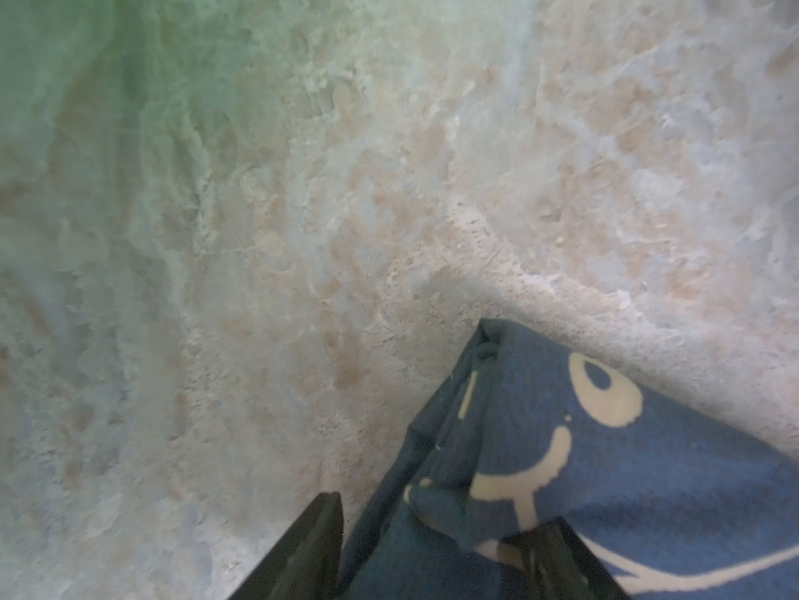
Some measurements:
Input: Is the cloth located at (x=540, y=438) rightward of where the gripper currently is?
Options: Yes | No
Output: Yes
